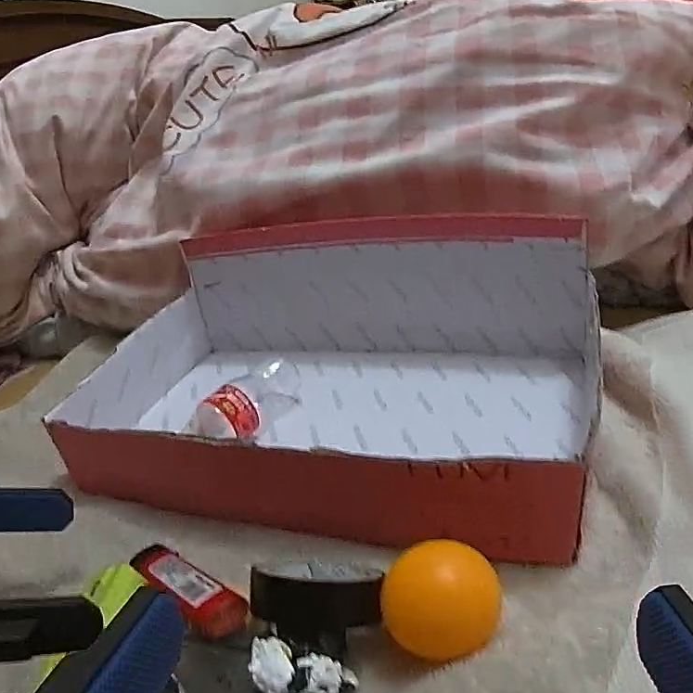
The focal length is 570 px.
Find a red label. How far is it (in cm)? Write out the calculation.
Position in the image: (227, 402)
Endpoints: (217, 389), (257, 431)
Size in pixels = sqrt((257 - 217)^2 + (431 - 389)^2) = 58 px
Actual size ≈ 3.1 cm
Depth = focal length * actual size / size in pixels = 570 * 3.1 / 58 = 30.5 cm
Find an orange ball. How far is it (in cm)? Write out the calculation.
Position in the image: (439, 594)
Endpoints: (380, 601), (500, 601)
Size in pixels = 500 - 380 = 120 px
Actual size ≈ 3.8 cm
Depth = focal length * actual size / size in pixels = 570 * 3.8 / 120 = 18.1 cm
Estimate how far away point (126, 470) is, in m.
0.264
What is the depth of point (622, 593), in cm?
19.3
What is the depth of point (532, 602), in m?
0.203
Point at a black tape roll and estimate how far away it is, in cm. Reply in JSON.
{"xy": [310, 602], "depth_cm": 17.4}
